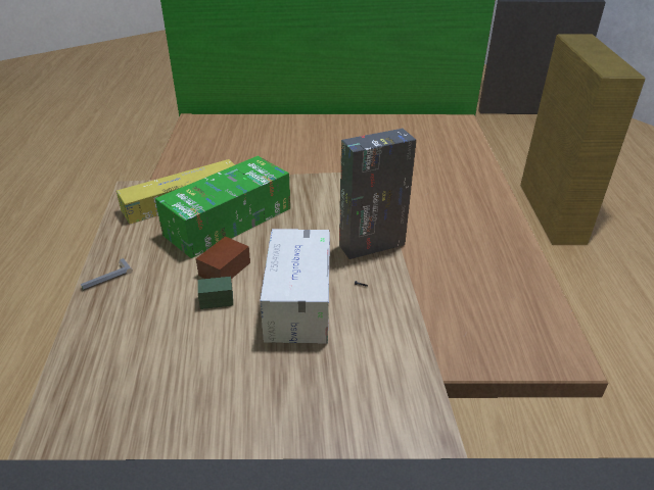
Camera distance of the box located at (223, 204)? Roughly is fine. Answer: 804 mm.
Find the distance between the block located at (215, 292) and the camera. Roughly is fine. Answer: 713 mm.
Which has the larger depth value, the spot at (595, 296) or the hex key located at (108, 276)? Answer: The spot at (595, 296).
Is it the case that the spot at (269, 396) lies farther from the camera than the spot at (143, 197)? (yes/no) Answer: No.
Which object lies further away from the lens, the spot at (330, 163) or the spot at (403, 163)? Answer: The spot at (330, 163).
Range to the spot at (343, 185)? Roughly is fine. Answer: 760 mm.
